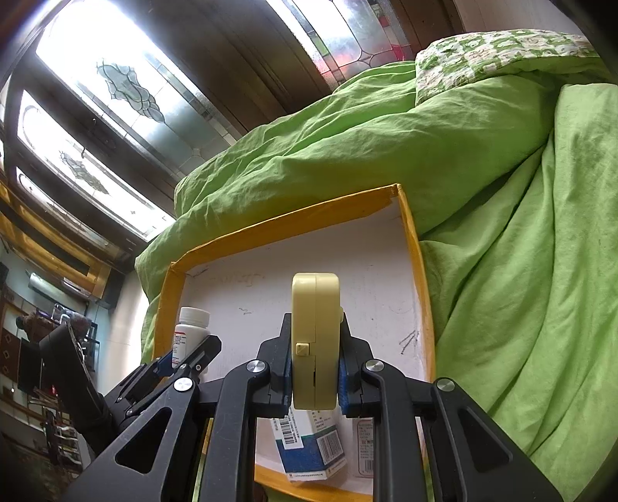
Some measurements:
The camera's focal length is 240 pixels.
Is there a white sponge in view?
No.
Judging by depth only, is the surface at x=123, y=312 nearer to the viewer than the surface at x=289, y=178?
No.
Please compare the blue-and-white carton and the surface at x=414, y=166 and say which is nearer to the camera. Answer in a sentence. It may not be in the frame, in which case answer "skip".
Looking at the blue-and-white carton and the surface at x=414, y=166, what sits nearer the lens is the blue-and-white carton.
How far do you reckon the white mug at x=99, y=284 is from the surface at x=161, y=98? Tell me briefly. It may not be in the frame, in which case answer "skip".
skip
